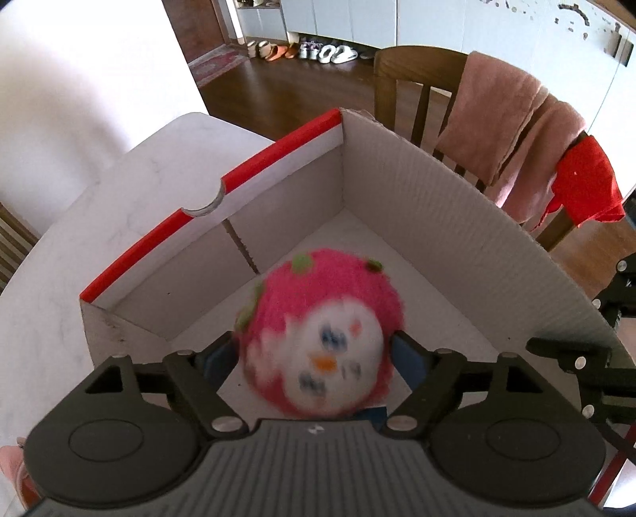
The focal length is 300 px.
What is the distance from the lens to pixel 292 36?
1.952m

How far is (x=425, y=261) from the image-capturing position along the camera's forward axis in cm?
21.1

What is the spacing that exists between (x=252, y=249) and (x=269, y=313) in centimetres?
9.1

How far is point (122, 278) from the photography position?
0.152 metres

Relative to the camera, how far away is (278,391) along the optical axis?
124mm

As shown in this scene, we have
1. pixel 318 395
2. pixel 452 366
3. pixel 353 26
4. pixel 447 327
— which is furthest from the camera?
pixel 353 26

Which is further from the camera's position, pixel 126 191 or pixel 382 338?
pixel 126 191

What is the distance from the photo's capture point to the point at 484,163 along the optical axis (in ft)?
1.455

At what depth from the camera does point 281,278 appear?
0.462 ft

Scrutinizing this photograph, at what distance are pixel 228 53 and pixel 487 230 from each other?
3.030 metres

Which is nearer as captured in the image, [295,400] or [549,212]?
[295,400]

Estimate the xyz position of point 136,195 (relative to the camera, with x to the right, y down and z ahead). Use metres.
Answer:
(-0.232, -0.087, 0.327)

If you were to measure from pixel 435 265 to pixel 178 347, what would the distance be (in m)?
0.215

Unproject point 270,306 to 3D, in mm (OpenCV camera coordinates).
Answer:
(-21, 20, 133)

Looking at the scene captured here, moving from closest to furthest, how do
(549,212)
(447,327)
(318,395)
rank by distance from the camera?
(318,395), (447,327), (549,212)

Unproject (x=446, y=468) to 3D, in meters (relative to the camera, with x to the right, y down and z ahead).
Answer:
(0.024, 0.038, 0.042)

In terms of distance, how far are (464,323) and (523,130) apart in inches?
13.82

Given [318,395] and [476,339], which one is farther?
[476,339]

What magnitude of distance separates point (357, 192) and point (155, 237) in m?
0.150

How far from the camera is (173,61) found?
0.860 m

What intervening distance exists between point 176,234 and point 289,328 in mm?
88

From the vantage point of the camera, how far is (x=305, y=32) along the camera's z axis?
6.005ft

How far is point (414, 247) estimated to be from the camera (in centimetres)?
21.2
